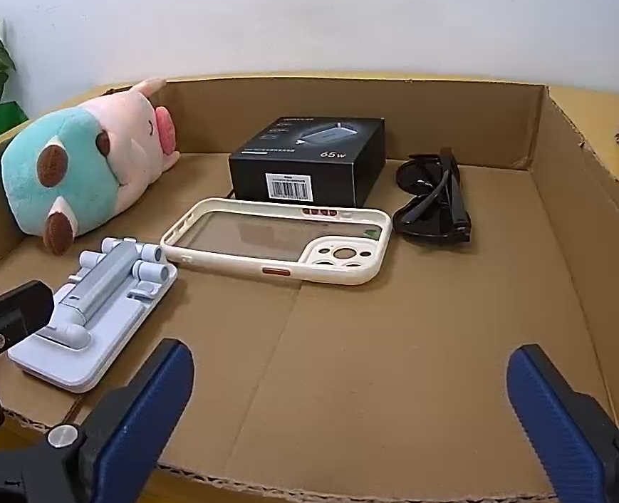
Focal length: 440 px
- depth to the spot at (82, 3) (inches): 33.8
- the spot at (531, 278) z-depth (inches): 9.7
- the spot at (131, 248) depth (from camera) (inches): 10.1
